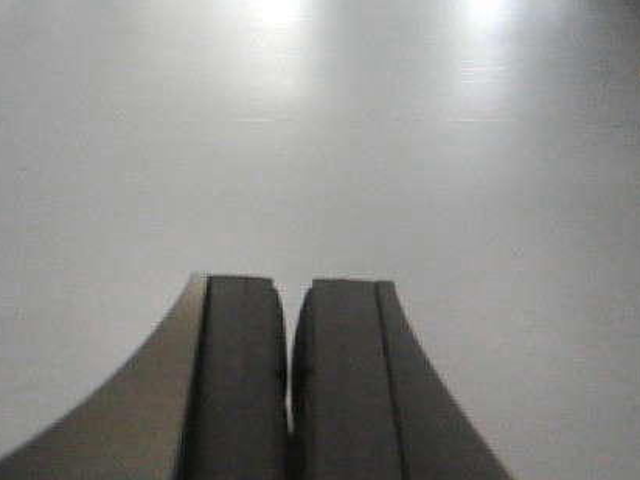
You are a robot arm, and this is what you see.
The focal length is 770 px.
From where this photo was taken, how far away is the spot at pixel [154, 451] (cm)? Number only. 8.4
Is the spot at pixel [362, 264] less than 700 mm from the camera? no
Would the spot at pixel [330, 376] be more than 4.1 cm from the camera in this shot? yes
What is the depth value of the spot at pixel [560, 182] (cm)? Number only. 179.6
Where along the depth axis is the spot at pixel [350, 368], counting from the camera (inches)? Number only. 4.1
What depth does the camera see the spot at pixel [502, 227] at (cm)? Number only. 166.5
